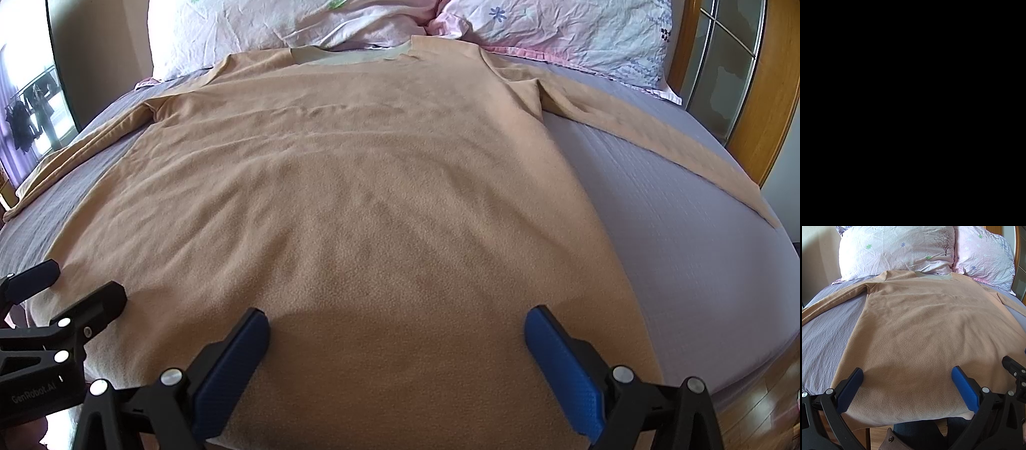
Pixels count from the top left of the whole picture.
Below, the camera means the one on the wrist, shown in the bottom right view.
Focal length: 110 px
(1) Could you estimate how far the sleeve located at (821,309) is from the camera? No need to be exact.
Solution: about 19 centimetres
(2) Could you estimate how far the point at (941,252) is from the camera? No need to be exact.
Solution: about 29 centimetres
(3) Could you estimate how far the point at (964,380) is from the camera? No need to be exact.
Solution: about 7 centimetres
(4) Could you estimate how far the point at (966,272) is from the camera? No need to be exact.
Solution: about 35 centimetres
